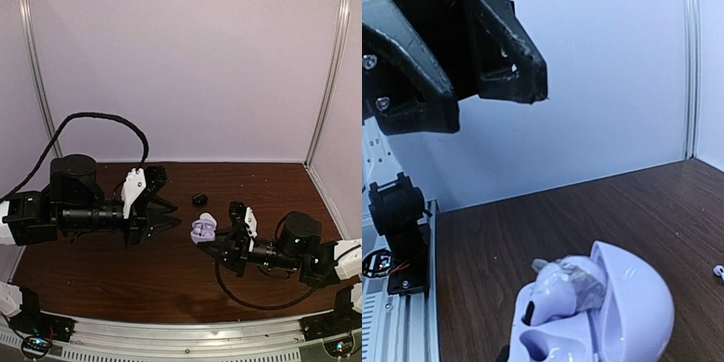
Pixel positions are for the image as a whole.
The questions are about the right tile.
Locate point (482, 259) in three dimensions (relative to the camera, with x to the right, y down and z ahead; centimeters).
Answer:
(-10.0, 13.0, 50.6)

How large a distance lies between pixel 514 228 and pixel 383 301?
27.2cm

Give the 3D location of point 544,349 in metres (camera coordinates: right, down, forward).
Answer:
(0.000, 0.043, 0.073)

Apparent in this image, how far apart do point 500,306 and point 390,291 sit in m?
0.18

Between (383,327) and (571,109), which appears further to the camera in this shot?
(571,109)

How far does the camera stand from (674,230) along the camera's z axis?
526 mm

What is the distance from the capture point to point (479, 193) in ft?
2.42

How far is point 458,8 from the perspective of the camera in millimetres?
135

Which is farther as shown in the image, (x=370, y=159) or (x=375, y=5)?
(x=370, y=159)

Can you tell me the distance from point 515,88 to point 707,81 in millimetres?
805

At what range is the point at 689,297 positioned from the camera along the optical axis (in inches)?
15.03

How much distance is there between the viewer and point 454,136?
67.1cm

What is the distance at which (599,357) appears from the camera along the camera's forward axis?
67 mm

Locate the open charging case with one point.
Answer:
(617, 323)

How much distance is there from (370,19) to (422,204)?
40.8cm

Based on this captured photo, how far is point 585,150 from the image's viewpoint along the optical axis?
30.84 inches

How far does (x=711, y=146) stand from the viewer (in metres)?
0.79

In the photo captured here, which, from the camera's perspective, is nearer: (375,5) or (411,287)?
(375,5)
